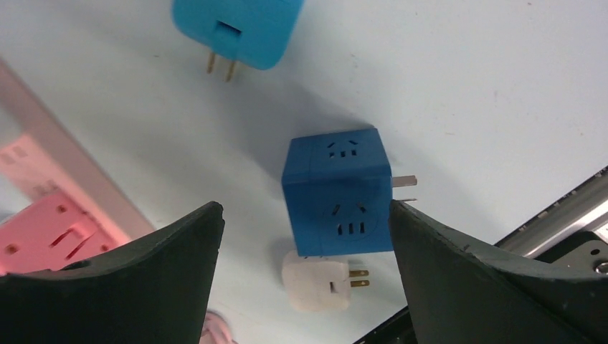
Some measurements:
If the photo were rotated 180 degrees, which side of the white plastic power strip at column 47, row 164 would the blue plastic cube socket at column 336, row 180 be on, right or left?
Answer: Left
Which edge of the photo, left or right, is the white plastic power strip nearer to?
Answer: Left
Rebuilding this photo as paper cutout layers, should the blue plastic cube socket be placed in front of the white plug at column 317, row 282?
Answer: Yes
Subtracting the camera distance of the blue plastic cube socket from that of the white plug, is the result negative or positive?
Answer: Positive
